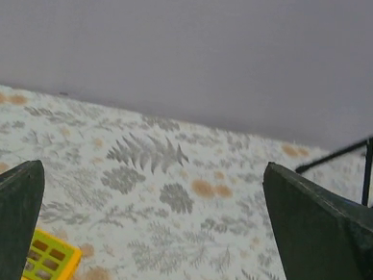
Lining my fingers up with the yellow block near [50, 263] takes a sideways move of 11.7 cm left.
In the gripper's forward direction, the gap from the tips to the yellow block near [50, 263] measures 6.7 cm.
